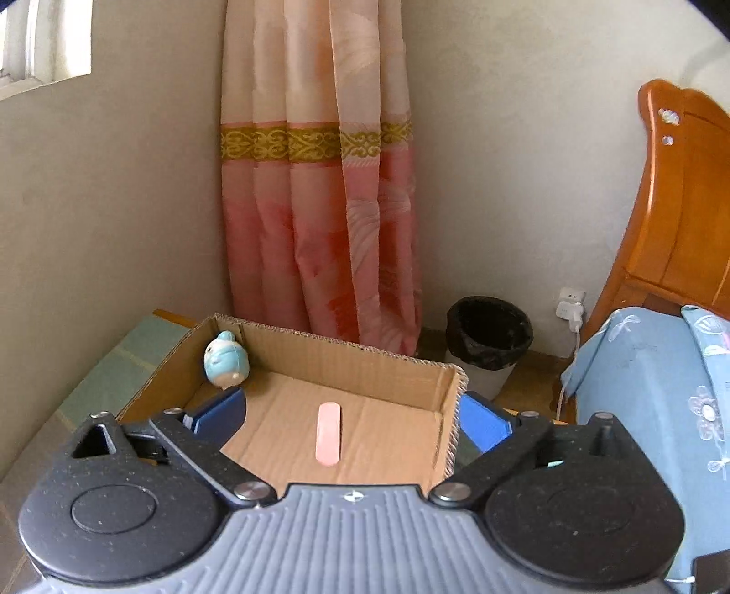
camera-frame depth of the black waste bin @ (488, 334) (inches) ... 39.6
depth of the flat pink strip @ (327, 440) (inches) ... 11.3
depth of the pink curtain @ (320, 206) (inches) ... 22.2
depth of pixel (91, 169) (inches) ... 12.0
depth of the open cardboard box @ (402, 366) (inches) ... 11.5
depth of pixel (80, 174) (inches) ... 11.5
